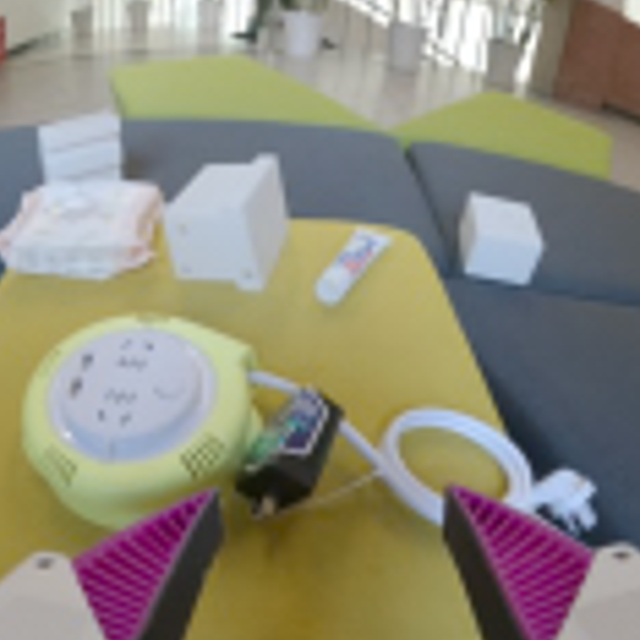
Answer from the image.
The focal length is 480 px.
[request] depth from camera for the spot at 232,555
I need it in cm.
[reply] about 22.5 centimeters
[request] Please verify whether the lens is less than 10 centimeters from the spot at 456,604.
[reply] no
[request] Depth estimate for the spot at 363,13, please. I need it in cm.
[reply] about 389.8 centimeters
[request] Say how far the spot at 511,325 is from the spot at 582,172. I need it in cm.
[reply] about 73.2 centimeters
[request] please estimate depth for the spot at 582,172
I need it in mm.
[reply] about 960 millimeters
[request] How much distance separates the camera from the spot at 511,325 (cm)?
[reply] about 47.0 centimeters
